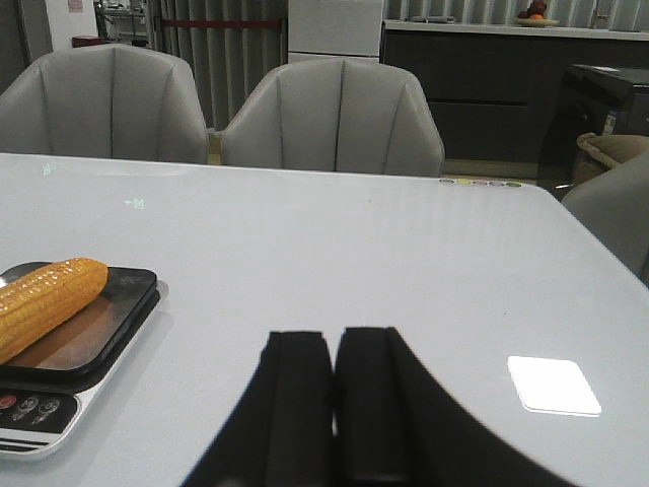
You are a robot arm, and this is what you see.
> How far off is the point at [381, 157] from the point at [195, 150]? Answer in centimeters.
~40.6 centimeters
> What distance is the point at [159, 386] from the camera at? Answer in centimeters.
~37.3 centimeters
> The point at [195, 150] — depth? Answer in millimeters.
~1064 millimeters
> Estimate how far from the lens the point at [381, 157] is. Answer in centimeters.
~111.1 centimeters
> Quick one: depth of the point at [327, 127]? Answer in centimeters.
~114.8 centimeters
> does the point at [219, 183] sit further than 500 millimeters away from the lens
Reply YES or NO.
YES
